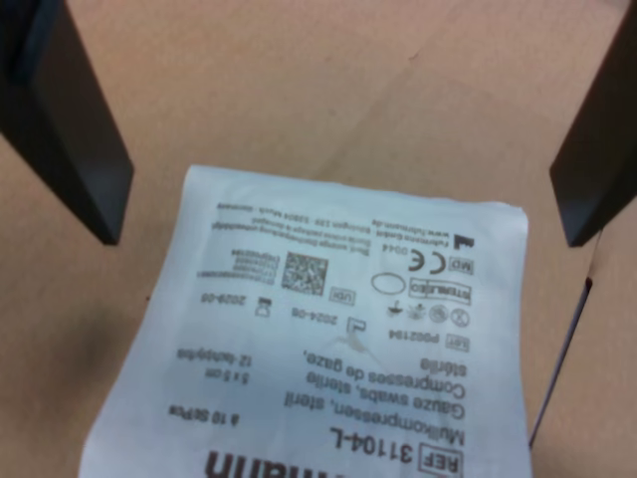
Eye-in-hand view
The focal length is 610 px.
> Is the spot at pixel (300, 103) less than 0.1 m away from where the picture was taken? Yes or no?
No
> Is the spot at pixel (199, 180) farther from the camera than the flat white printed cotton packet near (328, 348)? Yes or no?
Yes
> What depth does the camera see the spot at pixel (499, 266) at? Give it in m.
0.124 m
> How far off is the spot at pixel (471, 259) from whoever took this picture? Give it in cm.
12.4 cm
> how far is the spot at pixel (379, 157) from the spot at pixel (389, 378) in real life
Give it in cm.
8.3 cm
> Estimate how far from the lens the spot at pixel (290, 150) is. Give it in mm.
175 mm
